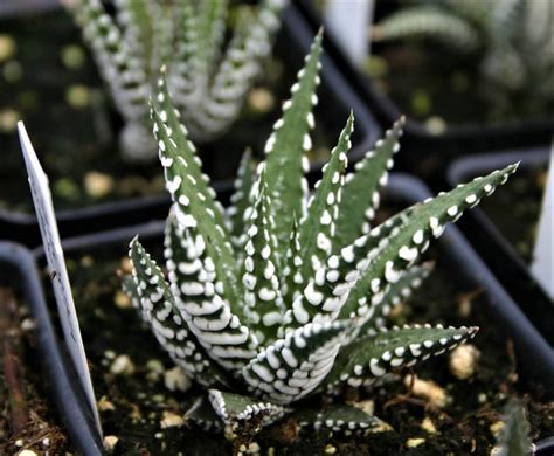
the white plastic plant label @ (57,267) depth estimate	24.5 cm
the green leaf @ (195,195) depth estimate	26.2 cm
the small pebble @ (428,391) depth estimate	28.6 cm
the succulent plant @ (288,269) depth estimate	26.2 cm
the spiky leaf @ (291,147) depth estimate	27.8 cm
the point at (16,184) depth estimate	35.1 cm
farthest of the point at (253,132) and the point at (302,264)	The point at (253,132)
the point at (82,143) distance from lens	36.5 cm
